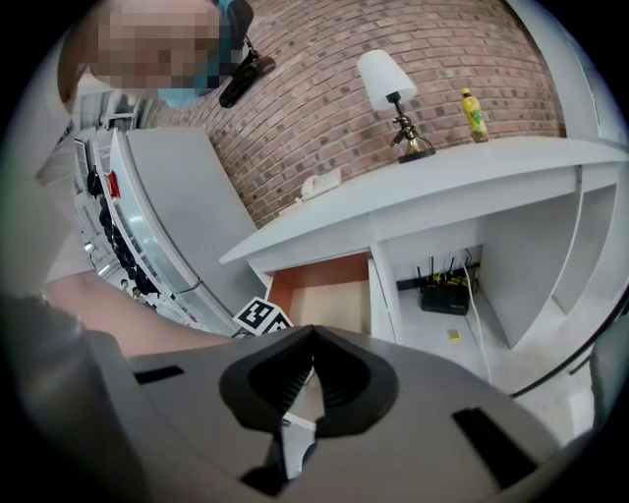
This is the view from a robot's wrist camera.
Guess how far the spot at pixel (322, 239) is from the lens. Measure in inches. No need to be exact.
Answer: 11 in
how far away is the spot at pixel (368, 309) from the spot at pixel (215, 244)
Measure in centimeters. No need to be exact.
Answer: 74 cm
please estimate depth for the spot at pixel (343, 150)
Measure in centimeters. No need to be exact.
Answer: 62 cm
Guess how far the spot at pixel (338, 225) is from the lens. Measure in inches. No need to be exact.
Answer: 10 in
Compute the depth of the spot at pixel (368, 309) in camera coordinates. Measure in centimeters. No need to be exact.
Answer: 34 cm
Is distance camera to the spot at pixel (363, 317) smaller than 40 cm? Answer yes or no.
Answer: yes
